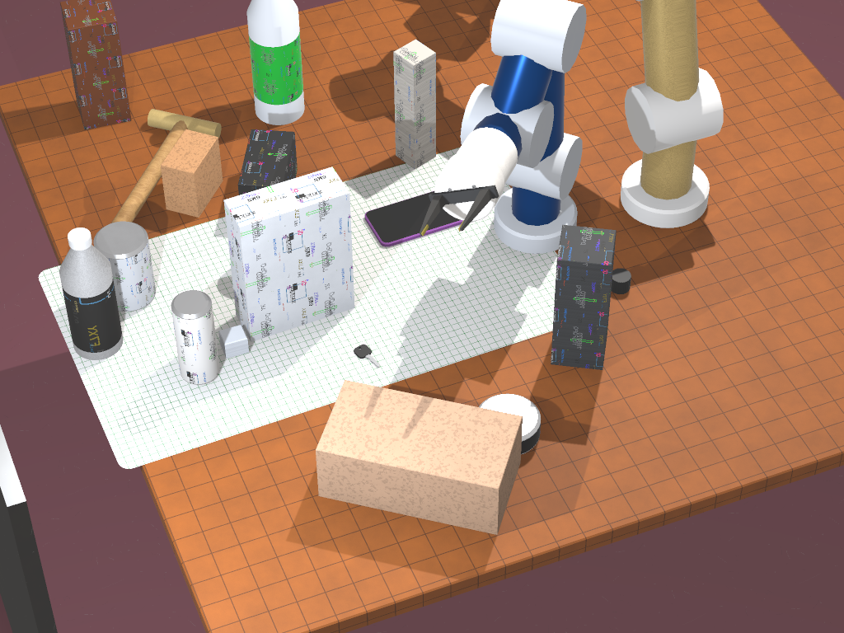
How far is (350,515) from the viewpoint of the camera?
8.230 ft

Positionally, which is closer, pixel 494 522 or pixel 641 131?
pixel 494 522

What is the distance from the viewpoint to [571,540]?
2479 millimetres

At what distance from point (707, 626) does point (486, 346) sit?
836 mm

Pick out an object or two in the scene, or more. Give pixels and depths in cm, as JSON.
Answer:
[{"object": "cap", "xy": [621, 281], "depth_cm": 276.4}]

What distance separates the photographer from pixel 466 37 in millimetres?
3185

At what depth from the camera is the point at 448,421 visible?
2.50 meters

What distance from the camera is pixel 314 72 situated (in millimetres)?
3125

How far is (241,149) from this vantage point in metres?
3.00

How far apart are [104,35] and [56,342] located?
97.1cm

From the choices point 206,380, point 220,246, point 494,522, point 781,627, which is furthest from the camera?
point 781,627

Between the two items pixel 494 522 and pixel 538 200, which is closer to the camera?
pixel 494 522

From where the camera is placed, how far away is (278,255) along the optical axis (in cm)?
263.0

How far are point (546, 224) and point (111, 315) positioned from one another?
24.79 inches

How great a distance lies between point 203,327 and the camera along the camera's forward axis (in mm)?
2588

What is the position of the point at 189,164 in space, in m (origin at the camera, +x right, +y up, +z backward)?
(-0.332, 0.218, -2.844)

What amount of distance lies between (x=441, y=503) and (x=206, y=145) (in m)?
0.71

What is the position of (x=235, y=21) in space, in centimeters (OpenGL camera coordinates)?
(-41.6, 65.8, -443.1)
